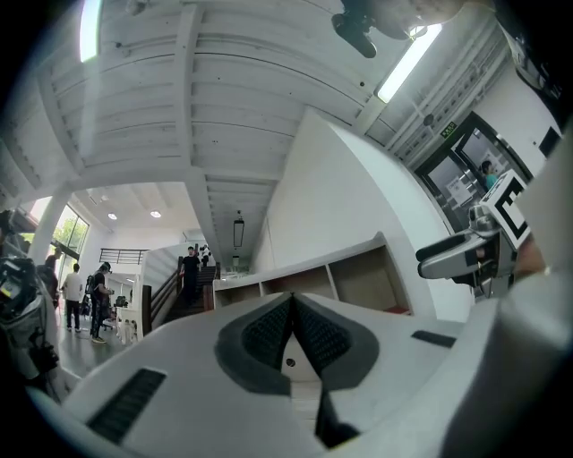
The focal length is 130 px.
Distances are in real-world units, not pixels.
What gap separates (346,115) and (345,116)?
16 mm

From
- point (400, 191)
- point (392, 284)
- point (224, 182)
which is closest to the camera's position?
point (392, 284)

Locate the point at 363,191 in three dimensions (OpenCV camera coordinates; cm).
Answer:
(42.6, -19.7, 68.4)

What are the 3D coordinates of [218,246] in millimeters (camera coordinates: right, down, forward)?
(-1946, 544, 3523)

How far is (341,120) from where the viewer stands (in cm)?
134.2

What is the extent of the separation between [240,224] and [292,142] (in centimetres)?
160.6

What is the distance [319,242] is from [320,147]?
2.679 feet

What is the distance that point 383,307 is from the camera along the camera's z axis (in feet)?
1.517

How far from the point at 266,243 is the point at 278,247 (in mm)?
772

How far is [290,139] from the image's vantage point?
59.99 inches

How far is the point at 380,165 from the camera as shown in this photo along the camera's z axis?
868 millimetres

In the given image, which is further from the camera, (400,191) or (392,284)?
(400,191)

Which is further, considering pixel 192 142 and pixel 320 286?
pixel 192 142

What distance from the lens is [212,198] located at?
6.906 ft

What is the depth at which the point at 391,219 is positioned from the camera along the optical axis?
1.769ft

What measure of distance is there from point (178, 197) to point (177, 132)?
4.937 meters

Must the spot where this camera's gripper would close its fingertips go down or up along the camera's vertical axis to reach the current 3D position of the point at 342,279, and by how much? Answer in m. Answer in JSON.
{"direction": "down", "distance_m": 0.183}

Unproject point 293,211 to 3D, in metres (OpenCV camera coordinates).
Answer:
(0.065, -0.180, 1.553)

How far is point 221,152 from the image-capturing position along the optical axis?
4.826 feet

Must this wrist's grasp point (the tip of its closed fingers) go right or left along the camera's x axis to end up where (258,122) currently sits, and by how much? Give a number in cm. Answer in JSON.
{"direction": "left", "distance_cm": 33.4}

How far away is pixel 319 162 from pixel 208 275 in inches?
221.69

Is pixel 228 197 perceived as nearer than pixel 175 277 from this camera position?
Yes

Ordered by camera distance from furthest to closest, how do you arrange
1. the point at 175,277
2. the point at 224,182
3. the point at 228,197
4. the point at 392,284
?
the point at 175,277
the point at 228,197
the point at 224,182
the point at 392,284

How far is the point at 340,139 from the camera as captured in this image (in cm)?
80.6

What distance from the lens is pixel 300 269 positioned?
22.02 inches

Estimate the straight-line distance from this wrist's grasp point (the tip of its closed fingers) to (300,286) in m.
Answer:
0.563

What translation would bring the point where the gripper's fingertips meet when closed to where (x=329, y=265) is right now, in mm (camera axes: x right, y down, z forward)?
(160, 98, 402)
